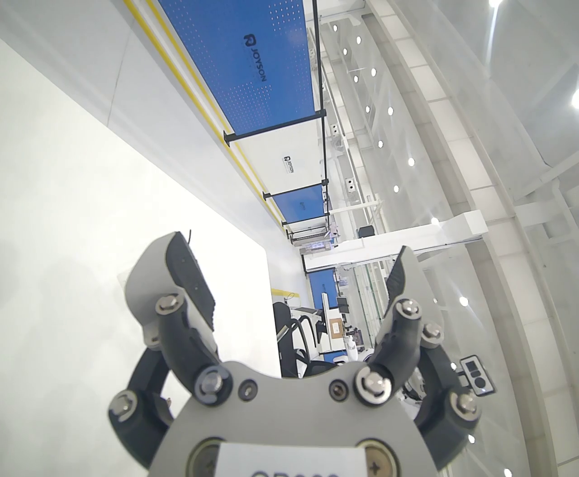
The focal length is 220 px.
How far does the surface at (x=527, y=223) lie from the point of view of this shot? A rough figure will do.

approx. 345 cm

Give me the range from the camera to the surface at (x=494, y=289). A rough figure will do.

approx. 388 cm

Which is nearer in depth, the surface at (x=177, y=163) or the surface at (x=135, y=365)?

the surface at (x=135, y=365)

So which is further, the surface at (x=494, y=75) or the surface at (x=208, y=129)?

the surface at (x=494, y=75)

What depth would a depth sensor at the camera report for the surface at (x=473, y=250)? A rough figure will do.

approx. 422 cm

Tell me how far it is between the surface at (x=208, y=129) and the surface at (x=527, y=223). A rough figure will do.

approx. 513 cm

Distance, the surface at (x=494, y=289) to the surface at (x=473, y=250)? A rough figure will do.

approx. 81 cm

